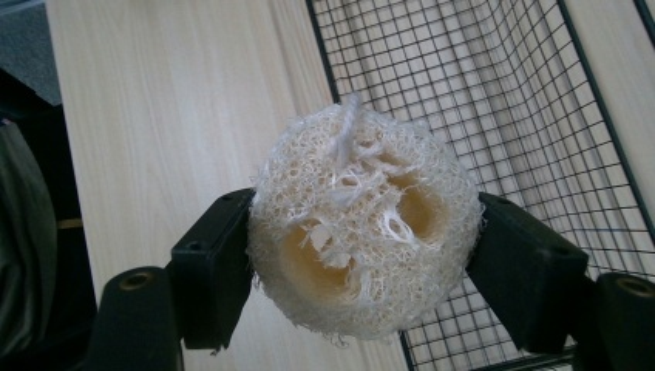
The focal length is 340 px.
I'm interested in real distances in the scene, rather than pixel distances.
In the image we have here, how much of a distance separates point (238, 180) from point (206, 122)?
0.06 meters

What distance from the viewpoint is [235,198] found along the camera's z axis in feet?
0.29

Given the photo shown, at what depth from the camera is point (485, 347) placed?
25.1cm

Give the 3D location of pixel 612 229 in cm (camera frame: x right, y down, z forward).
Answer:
(21.5, 3.3, 25.1)

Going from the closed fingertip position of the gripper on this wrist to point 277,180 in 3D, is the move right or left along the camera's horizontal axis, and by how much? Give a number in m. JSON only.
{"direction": "left", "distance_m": 0.021}

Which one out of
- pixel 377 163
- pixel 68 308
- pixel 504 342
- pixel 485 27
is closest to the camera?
pixel 377 163

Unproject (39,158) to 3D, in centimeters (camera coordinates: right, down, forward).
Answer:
(-35.3, -3.3, 40.9)

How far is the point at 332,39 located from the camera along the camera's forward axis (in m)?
0.29

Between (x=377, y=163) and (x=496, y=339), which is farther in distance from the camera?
(x=496, y=339)

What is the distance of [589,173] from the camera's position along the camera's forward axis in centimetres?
25.7

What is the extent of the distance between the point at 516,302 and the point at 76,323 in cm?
46.6

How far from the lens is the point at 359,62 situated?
0.29 m

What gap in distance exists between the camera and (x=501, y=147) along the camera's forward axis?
26.7 cm

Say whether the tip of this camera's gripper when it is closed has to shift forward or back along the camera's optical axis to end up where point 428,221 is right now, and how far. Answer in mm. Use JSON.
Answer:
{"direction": "back", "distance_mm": 27}

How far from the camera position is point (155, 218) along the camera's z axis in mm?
289

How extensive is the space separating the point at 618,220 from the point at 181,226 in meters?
0.35

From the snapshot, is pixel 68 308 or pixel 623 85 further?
pixel 68 308

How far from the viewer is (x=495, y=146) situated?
10.48 inches

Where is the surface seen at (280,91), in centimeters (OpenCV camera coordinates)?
(-4.1, -8.1, 29.3)

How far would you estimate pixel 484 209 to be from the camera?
0.287ft

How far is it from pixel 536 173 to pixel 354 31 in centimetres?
19.0

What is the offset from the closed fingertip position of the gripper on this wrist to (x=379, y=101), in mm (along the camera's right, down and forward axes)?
(35, -77, 169)

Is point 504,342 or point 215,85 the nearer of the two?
point 504,342

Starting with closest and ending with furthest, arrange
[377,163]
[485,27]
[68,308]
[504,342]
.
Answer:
[377,163] < [504,342] < [485,27] < [68,308]

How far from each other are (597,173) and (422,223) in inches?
9.90

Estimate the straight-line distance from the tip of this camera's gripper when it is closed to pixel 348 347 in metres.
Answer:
0.19
